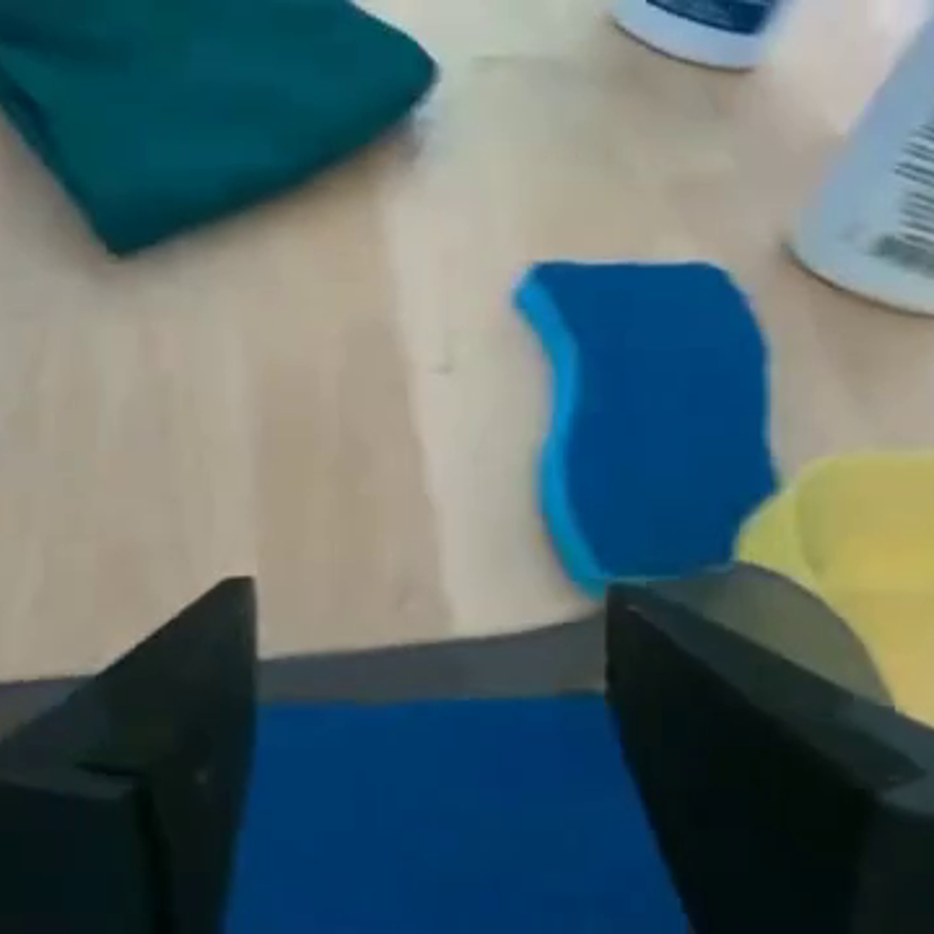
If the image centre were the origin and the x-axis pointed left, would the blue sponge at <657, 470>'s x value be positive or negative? Negative
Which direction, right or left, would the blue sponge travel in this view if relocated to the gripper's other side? Left
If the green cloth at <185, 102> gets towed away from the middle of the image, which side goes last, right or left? Right
